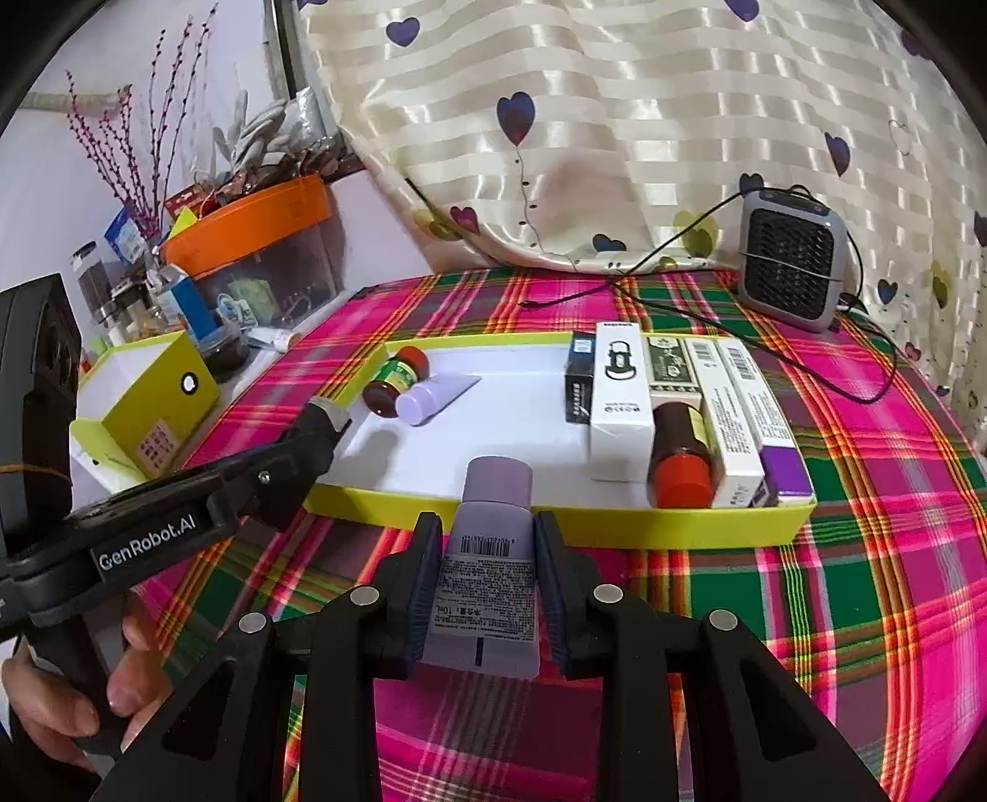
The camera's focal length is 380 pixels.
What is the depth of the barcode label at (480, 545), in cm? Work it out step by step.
Actual span: about 1.5 cm
Endpoints: (460, 544), (510, 548)
Span in pixels = sqrt((510 - 460)^2 + (548 - 544)^2) = 50 px
Distance from the camera = focal length * actual span / span in pixels = 380 * 1.5 / 50 = 11.4 cm
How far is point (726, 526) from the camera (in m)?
0.138
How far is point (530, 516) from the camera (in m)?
0.117
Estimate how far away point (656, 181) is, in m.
0.365
